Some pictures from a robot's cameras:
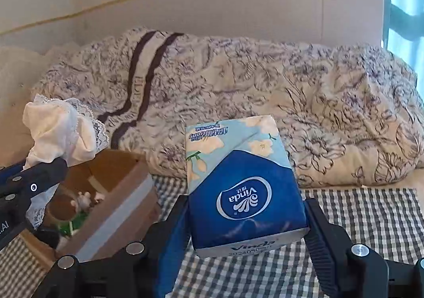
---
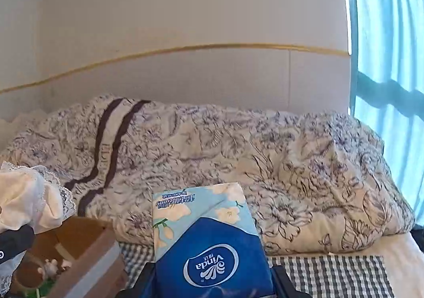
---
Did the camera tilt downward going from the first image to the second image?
no
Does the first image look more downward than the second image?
yes
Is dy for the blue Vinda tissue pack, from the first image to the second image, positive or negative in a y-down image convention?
positive
